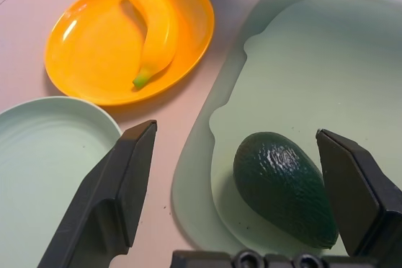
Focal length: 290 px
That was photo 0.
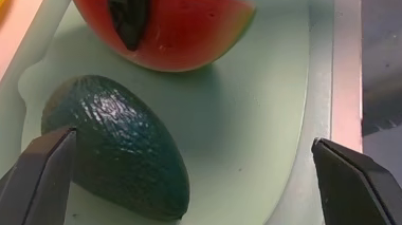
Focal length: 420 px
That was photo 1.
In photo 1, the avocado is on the left.
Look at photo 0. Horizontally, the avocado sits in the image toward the right.
